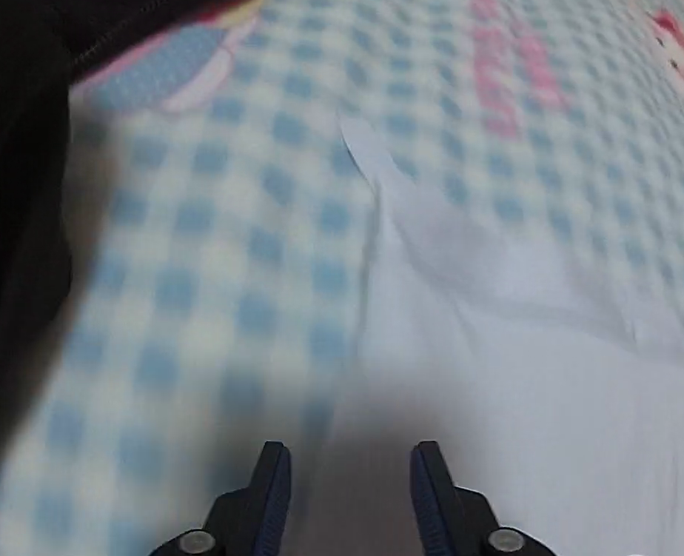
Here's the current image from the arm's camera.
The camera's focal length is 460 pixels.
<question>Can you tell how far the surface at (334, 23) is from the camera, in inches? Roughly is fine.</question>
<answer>about 9 inches</answer>
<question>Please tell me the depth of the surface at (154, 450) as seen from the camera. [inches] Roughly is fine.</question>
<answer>about 5 inches</answer>
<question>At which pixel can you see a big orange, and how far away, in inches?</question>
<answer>I can't see the big orange here.</answer>
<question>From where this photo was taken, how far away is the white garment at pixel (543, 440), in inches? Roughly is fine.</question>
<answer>about 6 inches</answer>
